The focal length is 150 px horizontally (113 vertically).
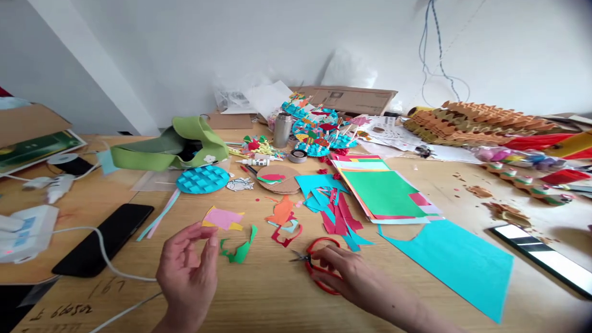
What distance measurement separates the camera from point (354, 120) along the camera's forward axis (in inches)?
25.02

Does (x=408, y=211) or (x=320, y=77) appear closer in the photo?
(x=408, y=211)

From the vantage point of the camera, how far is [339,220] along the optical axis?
412mm

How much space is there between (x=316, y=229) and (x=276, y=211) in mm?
110

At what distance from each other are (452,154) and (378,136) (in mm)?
326

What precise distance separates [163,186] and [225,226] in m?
0.258

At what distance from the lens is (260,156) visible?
541 millimetres

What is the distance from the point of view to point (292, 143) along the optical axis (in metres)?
0.673

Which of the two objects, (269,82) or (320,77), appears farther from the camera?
(320,77)

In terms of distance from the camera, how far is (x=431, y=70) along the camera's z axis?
88.7 cm

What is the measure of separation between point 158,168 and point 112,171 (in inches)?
8.89

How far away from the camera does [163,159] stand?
1.045 feet

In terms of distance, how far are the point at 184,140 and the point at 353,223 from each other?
57.7 centimetres

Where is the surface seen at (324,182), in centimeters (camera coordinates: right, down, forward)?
(8.7, 6.8, 51.3)

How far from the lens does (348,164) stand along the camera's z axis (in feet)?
1.959

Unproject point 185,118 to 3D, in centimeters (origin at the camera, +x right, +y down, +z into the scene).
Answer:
(-23.1, -13.3, 28.0)

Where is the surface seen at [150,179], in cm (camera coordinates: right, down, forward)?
(-45.1, 5.3, 40.2)

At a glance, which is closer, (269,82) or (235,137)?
(235,137)

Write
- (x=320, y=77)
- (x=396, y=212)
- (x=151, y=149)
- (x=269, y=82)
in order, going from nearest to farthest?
(x=151, y=149), (x=396, y=212), (x=269, y=82), (x=320, y=77)

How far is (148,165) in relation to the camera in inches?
11.90

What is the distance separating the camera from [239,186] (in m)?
0.433

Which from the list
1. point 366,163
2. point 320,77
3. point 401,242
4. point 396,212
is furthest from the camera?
point 320,77

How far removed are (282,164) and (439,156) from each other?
0.735 m
